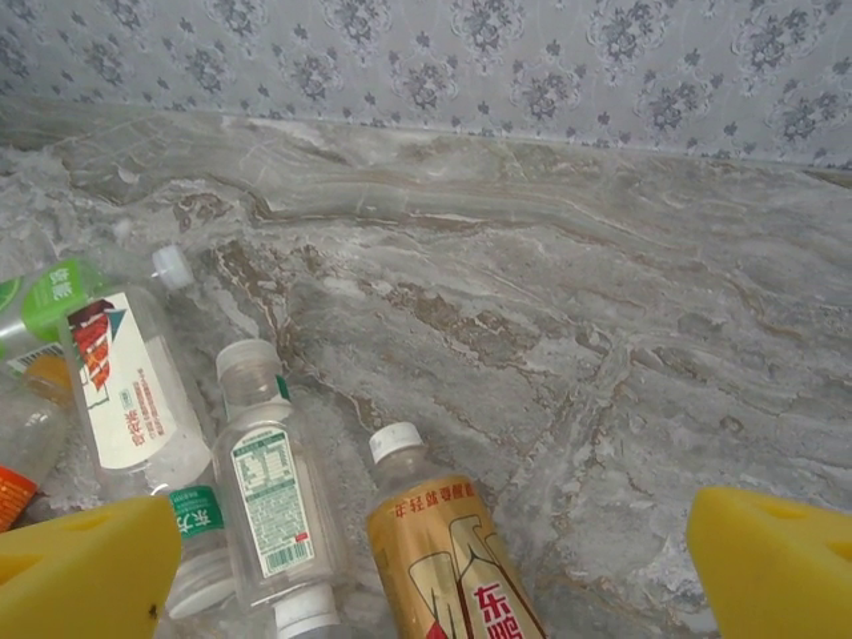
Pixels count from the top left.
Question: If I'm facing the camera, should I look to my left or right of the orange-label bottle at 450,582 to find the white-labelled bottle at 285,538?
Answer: right

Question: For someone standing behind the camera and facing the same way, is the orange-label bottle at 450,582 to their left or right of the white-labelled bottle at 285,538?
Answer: right

